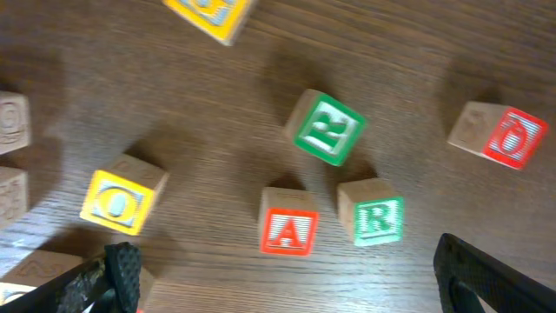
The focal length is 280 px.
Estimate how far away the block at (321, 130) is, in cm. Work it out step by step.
Actual size ~ 3.0 cm
Edges: (309, 152), (338, 102)
Size in pixels = sqrt((338 - 309)**2 + (152 - 102)**2) = 58 px
Depth = focal length * actual size / size in pixels = 280 * 3.0 / 58 = 14.5 cm
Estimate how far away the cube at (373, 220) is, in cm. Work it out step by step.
Actual size ~ 4.1 cm
Edges: (366, 179), (377, 243)
Size in pixels = sqrt((377 - 366)**2 + (243 - 179)**2) = 65 px
Depth = focal length * actual size / size in pixels = 280 * 4.1 / 65 = 17.7 cm
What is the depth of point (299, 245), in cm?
16.7
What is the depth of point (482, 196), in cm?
20.6
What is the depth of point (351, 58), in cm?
16.8
